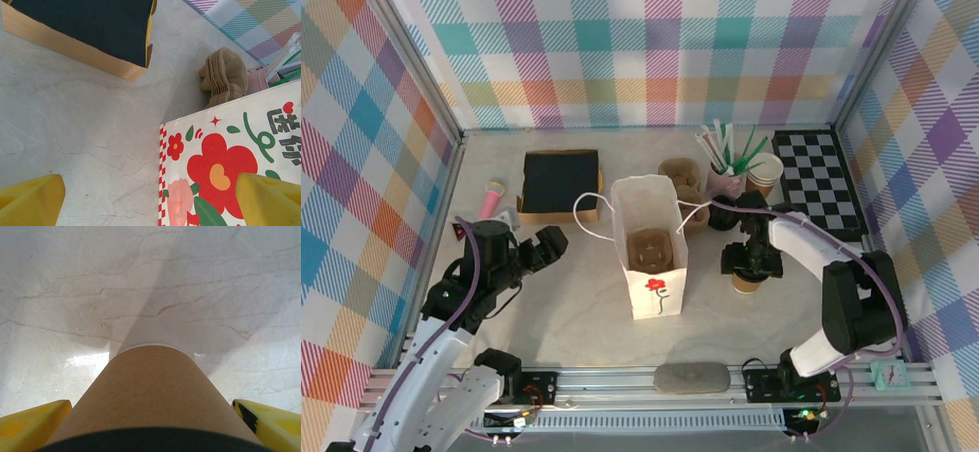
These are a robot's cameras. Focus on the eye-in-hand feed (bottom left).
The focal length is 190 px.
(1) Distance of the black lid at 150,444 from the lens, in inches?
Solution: Looks like 1.7 in.
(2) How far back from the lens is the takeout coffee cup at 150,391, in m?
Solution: It's 0.064 m away.
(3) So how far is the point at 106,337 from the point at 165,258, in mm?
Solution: Looks like 57 mm.
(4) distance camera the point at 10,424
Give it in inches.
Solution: Maybe 2.8 in.
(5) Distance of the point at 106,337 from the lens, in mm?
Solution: Approximately 115 mm.
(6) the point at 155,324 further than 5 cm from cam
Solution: Yes
